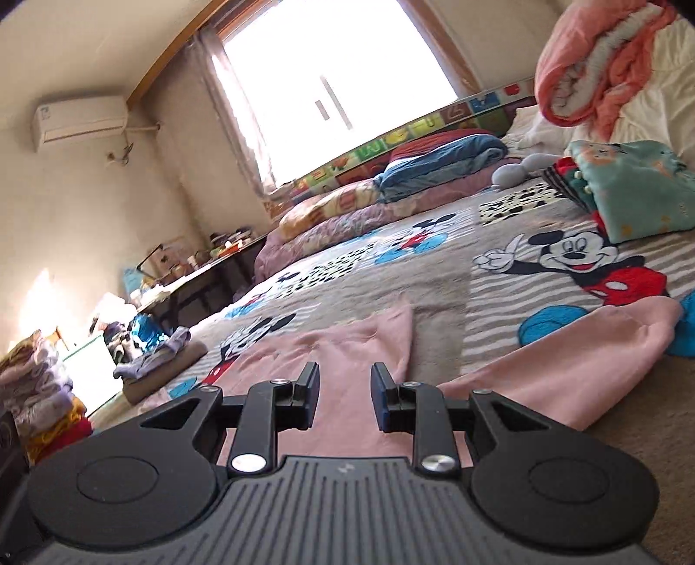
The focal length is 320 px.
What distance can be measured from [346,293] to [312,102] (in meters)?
1.678

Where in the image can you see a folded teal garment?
[639, 191]

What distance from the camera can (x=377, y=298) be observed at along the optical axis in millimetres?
445

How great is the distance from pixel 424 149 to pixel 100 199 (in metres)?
2.113

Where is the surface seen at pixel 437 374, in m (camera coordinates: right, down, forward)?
(0.071, 0.061, 0.233)

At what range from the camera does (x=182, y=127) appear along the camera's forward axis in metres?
2.022

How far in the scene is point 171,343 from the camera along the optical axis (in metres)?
0.643

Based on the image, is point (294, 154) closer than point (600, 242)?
No

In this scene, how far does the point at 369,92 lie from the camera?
1618 millimetres

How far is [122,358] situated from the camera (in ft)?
4.105

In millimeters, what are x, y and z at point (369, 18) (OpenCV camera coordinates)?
(153, -1616, 1392)

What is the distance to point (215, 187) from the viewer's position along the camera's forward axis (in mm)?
2166

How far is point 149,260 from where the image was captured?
1942 millimetres

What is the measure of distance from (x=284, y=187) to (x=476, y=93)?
1220 mm

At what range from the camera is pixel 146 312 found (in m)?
1.541

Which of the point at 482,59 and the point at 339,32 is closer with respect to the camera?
the point at 482,59

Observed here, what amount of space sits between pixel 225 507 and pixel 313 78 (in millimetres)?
2110

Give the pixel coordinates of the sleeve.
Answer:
(587, 348)
